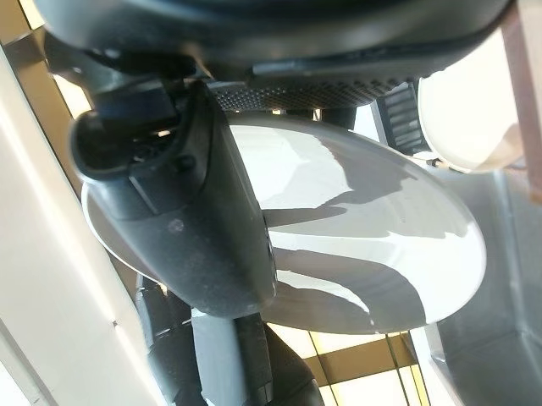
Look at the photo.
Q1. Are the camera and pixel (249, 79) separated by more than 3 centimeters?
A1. yes

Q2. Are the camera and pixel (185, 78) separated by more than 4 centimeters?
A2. yes

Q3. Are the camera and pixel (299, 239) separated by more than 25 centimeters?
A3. no

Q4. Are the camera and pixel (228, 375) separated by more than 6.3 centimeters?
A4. yes

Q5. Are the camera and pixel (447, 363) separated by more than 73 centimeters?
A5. no

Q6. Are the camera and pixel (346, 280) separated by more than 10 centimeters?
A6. yes

